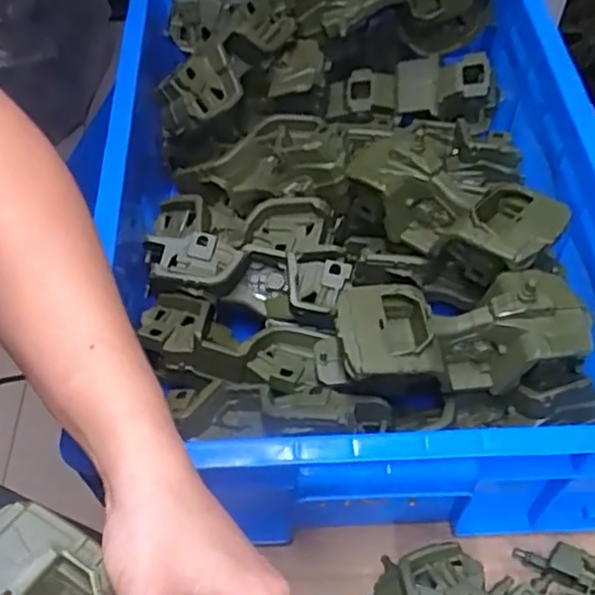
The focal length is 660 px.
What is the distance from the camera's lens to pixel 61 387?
0.896 feet

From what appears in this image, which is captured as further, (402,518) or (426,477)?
(402,518)

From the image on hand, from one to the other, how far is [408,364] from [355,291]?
2.98 inches

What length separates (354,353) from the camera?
45.2 cm

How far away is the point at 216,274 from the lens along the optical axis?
55.7 cm

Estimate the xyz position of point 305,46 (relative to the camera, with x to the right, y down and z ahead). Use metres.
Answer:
(0.006, -0.252, 0.752)

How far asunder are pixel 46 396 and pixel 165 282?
0.911ft

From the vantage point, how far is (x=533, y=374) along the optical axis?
0.50 meters

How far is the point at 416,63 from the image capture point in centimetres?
77.2

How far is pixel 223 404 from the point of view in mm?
508

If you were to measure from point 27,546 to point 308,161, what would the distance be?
1.460 feet

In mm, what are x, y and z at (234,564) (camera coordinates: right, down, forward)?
(-23, 98, 229)

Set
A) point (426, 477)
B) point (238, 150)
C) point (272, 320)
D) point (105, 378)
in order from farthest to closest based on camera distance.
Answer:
point (238, 150) > point (272, 320) > point (426, 477) > point (105, 378)

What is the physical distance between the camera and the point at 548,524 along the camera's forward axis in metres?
0.49

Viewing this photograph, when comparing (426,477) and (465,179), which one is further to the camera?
(465,179)

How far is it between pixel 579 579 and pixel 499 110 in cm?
48.3

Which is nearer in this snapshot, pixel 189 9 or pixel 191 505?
pixel 191 505

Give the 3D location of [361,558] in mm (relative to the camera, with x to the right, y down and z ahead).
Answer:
(49, 202, 488)

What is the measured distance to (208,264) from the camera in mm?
566

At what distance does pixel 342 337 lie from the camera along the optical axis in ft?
1.51

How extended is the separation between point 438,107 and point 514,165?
0.12m

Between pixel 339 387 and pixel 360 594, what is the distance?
6.17 inches

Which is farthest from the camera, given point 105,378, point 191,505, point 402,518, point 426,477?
point 402,518
